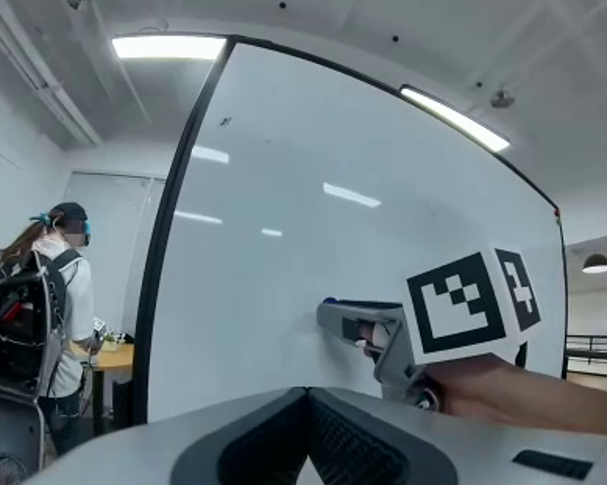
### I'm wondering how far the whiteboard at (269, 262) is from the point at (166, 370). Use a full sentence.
Going straight from the point at (166, 370) to the whiteboard at (269, 262) covers 18.0 centimetres.

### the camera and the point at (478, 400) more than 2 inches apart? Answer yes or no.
Yes.

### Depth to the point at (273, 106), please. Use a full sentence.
From the lens, the point at (273, 106) is about 34.9 centimetres away.

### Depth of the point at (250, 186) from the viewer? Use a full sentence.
From the lens, the point at (250, 186) is about 30.9 centimetres away.

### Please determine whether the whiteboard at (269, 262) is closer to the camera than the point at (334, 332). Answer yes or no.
No.

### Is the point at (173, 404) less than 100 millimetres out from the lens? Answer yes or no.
No.

